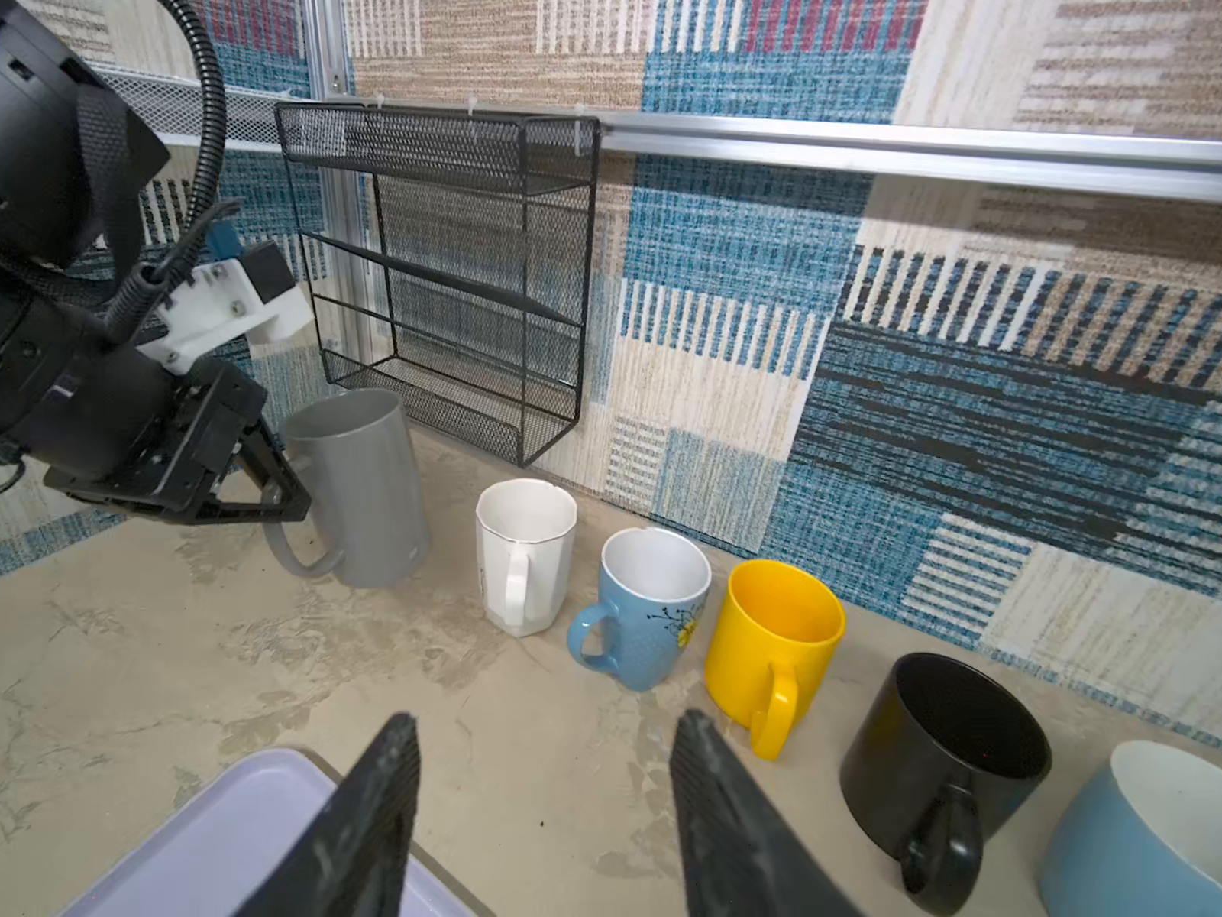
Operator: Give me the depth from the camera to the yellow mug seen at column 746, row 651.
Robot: Approximately 0.367m
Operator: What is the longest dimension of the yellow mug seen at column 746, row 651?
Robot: Approximately 0.119m
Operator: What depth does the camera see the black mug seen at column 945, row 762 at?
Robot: Approximately 0.290m
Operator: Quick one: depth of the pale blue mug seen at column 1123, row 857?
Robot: Approximately 0.265m
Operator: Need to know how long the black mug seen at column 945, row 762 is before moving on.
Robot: Approximately 0.123m
